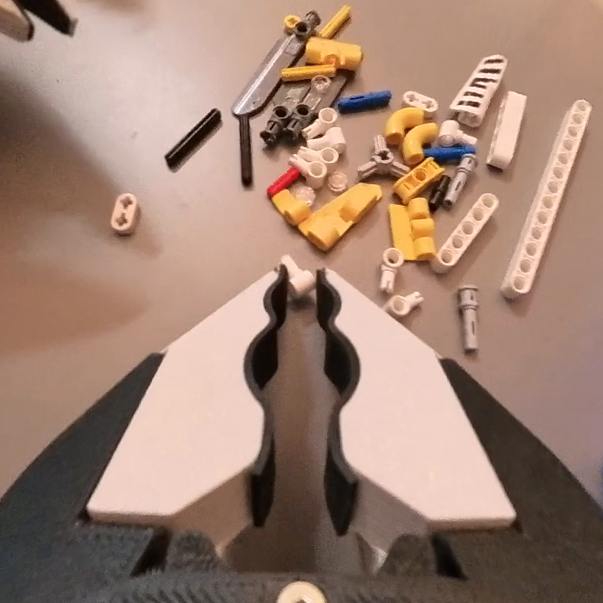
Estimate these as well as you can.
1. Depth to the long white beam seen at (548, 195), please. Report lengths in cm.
Somewhere near 17.7 cm.
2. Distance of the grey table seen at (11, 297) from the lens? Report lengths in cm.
It's about 15.1 cm away.
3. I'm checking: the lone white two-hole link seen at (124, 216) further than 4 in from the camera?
yes
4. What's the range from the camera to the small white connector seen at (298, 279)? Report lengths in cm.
It's roughly 15.7 cm from the lens.
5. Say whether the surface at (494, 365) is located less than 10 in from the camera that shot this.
yes
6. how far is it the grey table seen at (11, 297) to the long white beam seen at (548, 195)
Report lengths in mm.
Around 207 mm.
